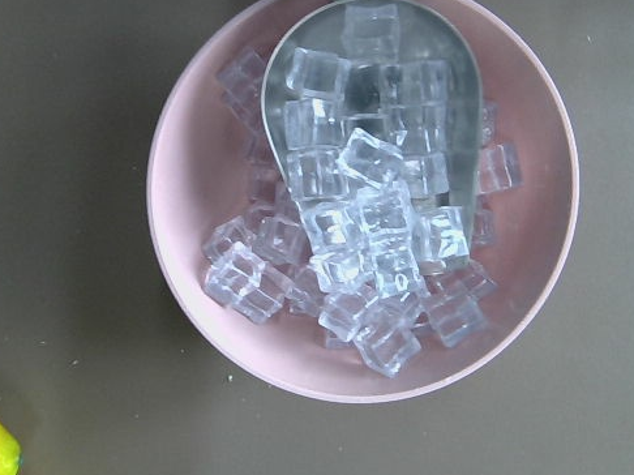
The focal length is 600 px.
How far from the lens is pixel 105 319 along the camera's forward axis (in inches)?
14.98

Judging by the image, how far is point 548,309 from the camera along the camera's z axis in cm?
38.9

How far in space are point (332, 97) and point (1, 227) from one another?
0.230 meters

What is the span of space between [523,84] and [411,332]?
13.3cm

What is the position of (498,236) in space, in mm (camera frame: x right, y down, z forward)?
(100, -1, 336)

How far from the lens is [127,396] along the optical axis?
0.387 m

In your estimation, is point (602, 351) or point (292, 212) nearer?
point (292, 212)

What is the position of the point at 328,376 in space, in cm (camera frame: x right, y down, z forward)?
(0.5, 7.0, 30.6)

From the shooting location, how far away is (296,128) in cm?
28.5

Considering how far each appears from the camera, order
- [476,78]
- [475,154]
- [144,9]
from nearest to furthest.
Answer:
1. [476,78]
2. [475,154]
3. [144,9]

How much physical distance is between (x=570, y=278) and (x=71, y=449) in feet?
1.105

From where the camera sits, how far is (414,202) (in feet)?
0.944

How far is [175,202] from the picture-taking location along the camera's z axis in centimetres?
29.8

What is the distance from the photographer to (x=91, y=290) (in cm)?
37.8

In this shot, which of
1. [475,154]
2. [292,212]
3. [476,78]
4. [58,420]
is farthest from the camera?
[58,420]

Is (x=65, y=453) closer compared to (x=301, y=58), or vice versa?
(x=301, y=58)

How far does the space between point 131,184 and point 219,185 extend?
0.067 metres

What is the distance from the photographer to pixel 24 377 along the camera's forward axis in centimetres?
38.3

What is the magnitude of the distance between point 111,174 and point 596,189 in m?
0.302

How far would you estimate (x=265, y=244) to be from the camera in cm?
32.2

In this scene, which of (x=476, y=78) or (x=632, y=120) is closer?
(x=476, y=78)

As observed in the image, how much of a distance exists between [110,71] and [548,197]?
0.262 metres

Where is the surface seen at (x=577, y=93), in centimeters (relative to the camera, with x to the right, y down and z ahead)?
(16.0, -8.9, 37.4)
